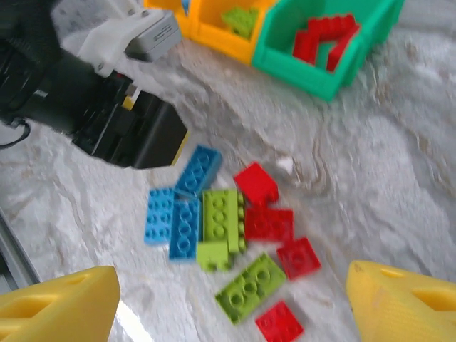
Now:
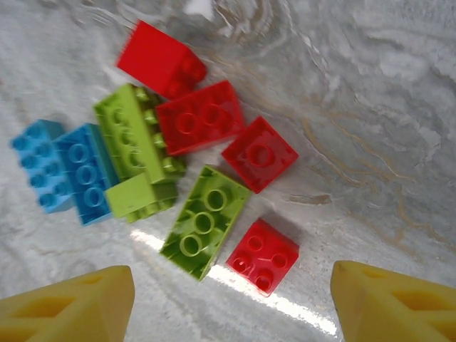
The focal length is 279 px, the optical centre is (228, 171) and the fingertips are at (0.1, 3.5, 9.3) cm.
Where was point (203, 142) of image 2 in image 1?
[264, 238]
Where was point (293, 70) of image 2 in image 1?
[329, 218]
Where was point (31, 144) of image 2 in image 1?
[161, 197]
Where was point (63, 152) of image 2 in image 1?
[175, 211]
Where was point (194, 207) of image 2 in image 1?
[245, 277]
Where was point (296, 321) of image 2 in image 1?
out of view
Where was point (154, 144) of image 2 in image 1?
[238, 228]
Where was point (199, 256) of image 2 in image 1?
[236, 311]
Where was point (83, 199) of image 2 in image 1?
[177, 243]
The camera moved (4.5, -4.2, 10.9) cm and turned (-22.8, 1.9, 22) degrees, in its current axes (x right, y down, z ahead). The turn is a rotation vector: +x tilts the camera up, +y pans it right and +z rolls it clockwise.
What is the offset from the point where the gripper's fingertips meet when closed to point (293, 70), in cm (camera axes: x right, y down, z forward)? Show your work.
Match in image 1: (329, 218)
Lens distortion: small, but the shift is too small to rely on once the turn is undone
Estimated depth ≈ 17.3 cm
Right of the camera = (x - centre x) × depth / focal length = (293 - 228) × 17.3 / 279 = 4.0 cm
Down from the camera = (y - centre y) × depth / focal length = (70 - 171) × 17.3 / 279 = -6.3 cm
From the fingertips = (right, down, depth) - fingertips = (4.0, -6.3, 17.3) - (0.1, 3.5, 9.3) = (3.9, -9.8, 8.0) cm
Is that point where the fingertips would close? no
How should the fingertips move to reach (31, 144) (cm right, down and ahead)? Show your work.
Match in image 1: (161, 197)
Lens distortion: small
With the camera's turn undone = (161, 197) rotated by (22.8, -1.9, -22) degrees = (143, 112)
Disparity in x = 143 - 31 = 112 px
Pixels from centre = 143 - 228 = -85 px
Depth = (focal length × move right - pixels from centre × move ahead) / disparity = (279 × 4.5 - (-85) × 10.9) / 112 = (1255.5 - (-926.5)) / 112 = 2182 / 112 = 19.5 cm
Right of the camera ≈ -13.9 cm
Down from the camera ≈ -1.9 cm
From the fingertips = (right, down, depth) - fingertips = (-13.9, -1.9, 19.5) - (0.1, 3.5, 9.3) = (-14.0, -5.4, 10.2) cm
Is that point where the fingertips would close? no
